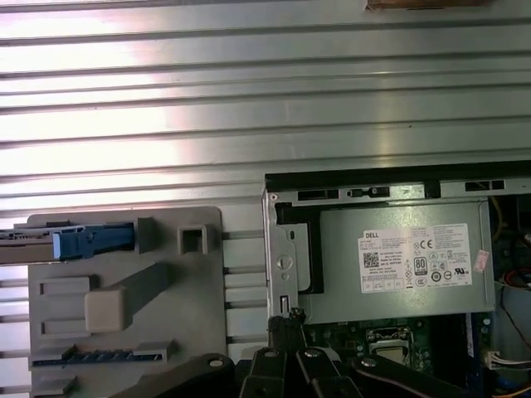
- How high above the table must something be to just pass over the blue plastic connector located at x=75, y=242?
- It reaches 0.163 m.
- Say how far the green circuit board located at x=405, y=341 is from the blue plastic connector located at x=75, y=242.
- 0.338 m
